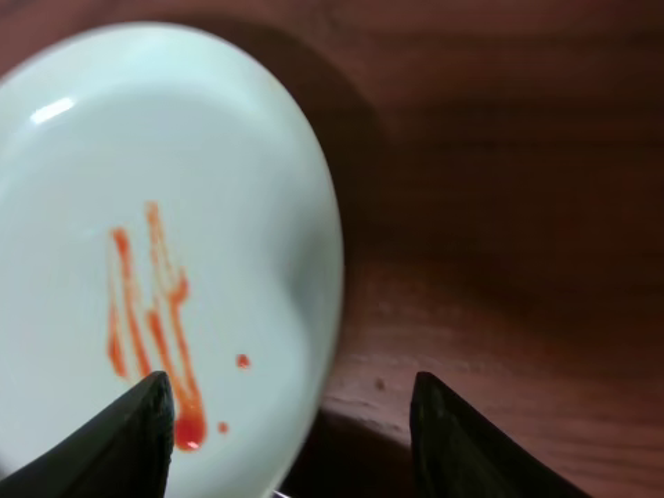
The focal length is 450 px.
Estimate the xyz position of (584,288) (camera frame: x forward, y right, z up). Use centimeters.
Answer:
(13.1, 6.9, -1.1)

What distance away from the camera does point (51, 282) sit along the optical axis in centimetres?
17.1

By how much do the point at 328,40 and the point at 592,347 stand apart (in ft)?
0.407

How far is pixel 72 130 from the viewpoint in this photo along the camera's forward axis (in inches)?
6.76

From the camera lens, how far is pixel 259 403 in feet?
0.482

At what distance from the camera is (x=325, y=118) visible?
15.2cm

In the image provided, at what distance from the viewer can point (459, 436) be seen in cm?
7.2

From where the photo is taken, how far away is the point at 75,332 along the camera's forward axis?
0.546 ft

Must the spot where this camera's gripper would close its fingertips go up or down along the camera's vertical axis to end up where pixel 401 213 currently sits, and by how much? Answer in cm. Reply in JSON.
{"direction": "up", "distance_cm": 4.6}

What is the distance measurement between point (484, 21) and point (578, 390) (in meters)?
0.111

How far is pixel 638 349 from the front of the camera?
0.128 m

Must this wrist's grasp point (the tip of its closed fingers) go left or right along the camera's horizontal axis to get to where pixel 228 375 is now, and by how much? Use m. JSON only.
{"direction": "left", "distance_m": 0.025}

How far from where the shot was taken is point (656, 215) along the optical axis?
128mm

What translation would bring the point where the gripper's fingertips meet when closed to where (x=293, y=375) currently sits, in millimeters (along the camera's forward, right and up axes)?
(51, -3, -7)

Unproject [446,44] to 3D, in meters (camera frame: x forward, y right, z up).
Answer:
(0.143, 0.035, 0.064)

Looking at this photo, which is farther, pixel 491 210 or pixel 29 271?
pixel 29 271

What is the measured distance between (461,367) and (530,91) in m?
0.084

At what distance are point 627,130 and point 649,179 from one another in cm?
1.4

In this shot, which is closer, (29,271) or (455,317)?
(455,317)

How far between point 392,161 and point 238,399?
0.306 feet

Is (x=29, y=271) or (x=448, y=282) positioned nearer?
(x=448, y=282)

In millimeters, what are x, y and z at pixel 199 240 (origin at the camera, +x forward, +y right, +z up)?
(156, -47, 3)

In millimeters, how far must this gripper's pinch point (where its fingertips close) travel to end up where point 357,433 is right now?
58

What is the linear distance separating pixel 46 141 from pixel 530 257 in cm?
18.6

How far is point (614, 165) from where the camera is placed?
0.429 feet
